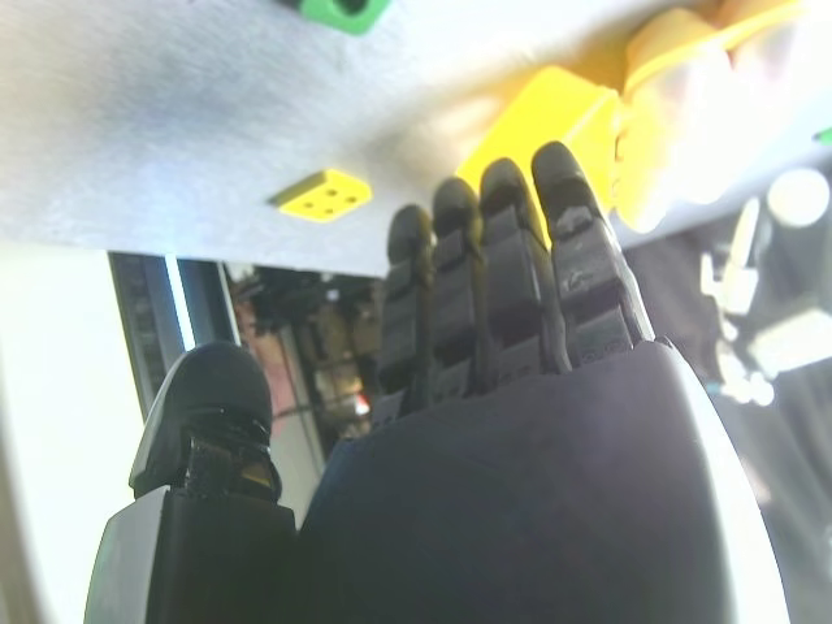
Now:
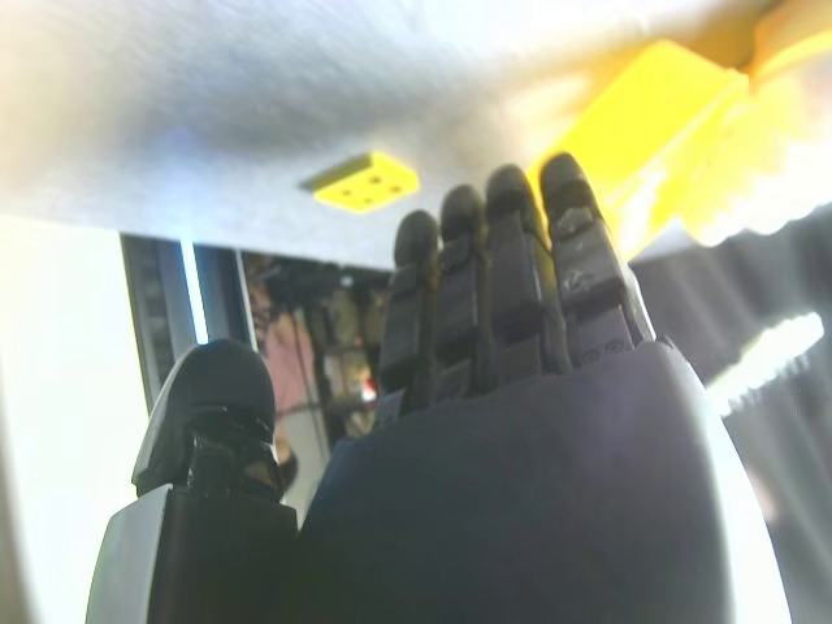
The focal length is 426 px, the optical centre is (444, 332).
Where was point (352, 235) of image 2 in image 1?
[321, 244]
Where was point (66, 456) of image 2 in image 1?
[68, 465]
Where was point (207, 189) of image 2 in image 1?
[186, 207]
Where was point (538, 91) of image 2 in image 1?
[457, 111]
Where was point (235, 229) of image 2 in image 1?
[215, 243]
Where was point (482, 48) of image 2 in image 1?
[400, 82]
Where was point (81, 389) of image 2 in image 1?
[79, 401]
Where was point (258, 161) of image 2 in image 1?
[227, 182]
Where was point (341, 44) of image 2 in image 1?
[284, 87]
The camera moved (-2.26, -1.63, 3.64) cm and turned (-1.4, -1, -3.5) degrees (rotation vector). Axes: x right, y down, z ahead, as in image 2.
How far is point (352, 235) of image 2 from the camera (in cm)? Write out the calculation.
Match in image 1: (321, 244)
Lens distortion: small
With the camera's turn undone = (321, 244) rotated by (1.4, 1, 3.5) degrees = (334, 226)
Shift in x = 334 - 352 = -18 px
Pixels from centre = 334 - 444 = -110 px
Depth = (focal length · move right - pixels from centre · move ahead) / shift = (426 · (-2.26) - (-110) · 3.64) / (-18) = (-962.76 - (-400.4)) / (-18) = -562.36 / (-18) = 31.2 cm
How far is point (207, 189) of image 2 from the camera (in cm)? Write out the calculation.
Match in image 1: (186, 207)
Lens distortion: small
With the camera's turn undone = (186, 207) rotated by (1.4, 1, 3.5) degrees = (202, 182)
Shift in y = 182 - 189 = -7 px, too small to triangulate
Depth ≈ 20.3 cm
